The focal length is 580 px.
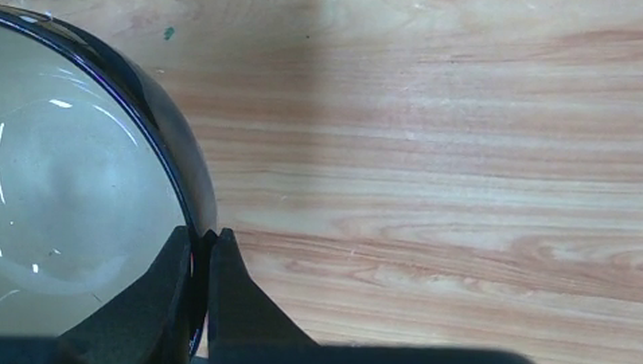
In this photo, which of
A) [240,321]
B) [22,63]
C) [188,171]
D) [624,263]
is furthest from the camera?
[624,263]

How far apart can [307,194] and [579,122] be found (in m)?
0.114

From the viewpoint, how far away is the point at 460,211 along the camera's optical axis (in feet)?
0.858

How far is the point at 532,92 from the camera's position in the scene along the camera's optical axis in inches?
9.82

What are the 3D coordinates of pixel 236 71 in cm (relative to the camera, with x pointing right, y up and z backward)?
(-3.8, 4.9, -25.2)

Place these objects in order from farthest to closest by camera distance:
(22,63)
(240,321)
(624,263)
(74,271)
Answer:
(624,263) > (74,271) > (22,63) > (240,321)

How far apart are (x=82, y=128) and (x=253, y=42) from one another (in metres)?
0.098

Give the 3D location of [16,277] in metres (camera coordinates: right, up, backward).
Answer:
(-0.102, -0.032, -0.181)

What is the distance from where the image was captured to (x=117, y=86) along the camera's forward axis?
0.120m

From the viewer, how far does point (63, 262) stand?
7.29 inches

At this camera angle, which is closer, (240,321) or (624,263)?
(240,321)

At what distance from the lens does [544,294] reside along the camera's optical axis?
0.879 ft

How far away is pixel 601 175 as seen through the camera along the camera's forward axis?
25.6cm

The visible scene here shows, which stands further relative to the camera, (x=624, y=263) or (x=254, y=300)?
(x=624, y=263)

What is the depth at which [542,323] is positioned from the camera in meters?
0.271

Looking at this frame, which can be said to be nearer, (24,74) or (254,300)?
(254,300)

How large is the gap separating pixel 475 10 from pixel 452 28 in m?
0.011

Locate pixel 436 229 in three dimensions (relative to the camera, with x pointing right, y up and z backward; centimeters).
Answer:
(4.9, -2.0, -26.4)

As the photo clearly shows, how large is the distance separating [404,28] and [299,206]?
88 mm

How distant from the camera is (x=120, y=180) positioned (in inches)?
7.12

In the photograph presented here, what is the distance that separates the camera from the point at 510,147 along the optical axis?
255mm

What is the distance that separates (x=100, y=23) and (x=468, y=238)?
0.190 metres

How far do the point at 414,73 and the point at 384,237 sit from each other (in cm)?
7.3
